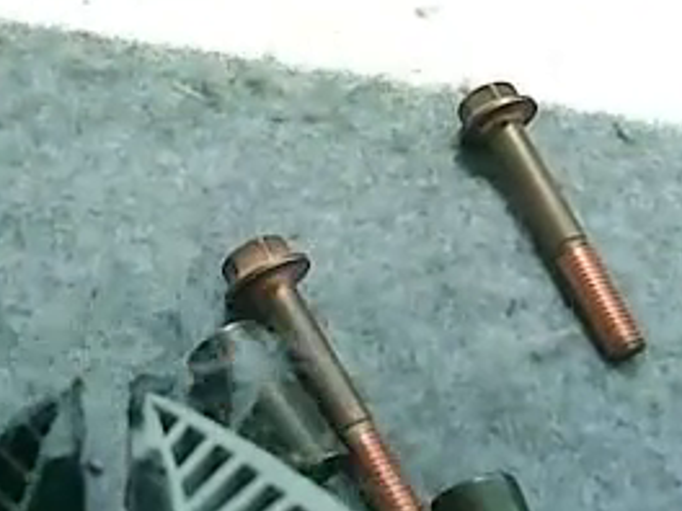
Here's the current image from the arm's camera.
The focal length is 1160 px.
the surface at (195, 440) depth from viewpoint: 0.122 m
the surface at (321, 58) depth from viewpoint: 0.311 m
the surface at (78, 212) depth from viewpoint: 0.259 m
